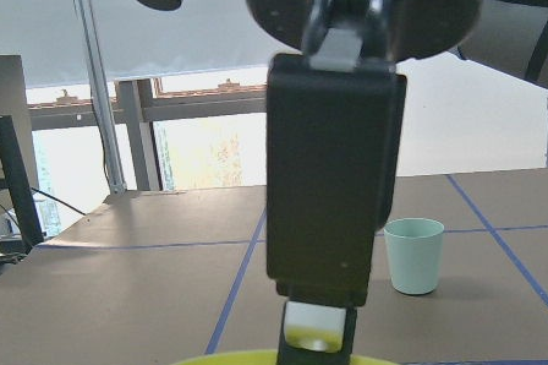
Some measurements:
Looking at this photo, what's the depth of the green cup at [412, 238]? Give it in centimetres.
71.0 centimeters from the camera.
How wide does the green cup at [412, 238] measure? Give it in centimetres.
Close to 6.6 centimeters.
Guess the length of the green cup at [412, 238]. Give it in centimetres.
Around 10.4 centimeters long.
